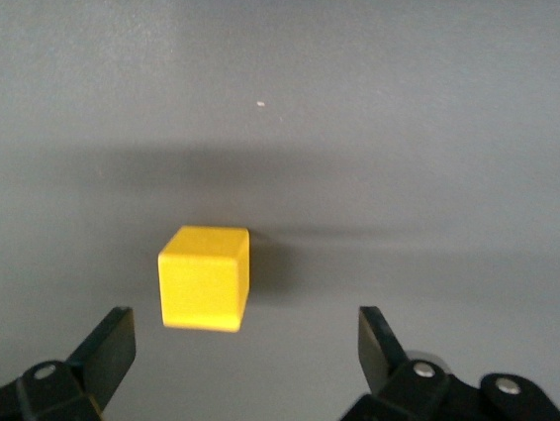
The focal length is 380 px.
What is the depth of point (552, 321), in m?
0.27
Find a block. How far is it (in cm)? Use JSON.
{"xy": [205, 276], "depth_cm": 22.5}
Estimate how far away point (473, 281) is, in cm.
26.6
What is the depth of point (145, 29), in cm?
24.5
